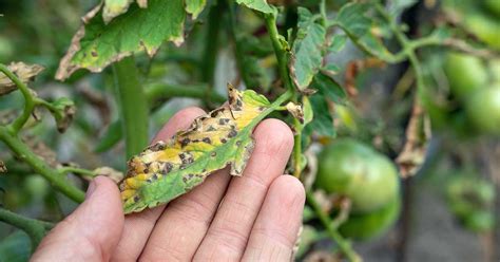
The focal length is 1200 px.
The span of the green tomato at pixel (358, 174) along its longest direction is 5.6 centimeters.
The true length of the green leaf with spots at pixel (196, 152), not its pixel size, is 7.8 centimeters.
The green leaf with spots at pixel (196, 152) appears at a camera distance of 50.5 centimeters.
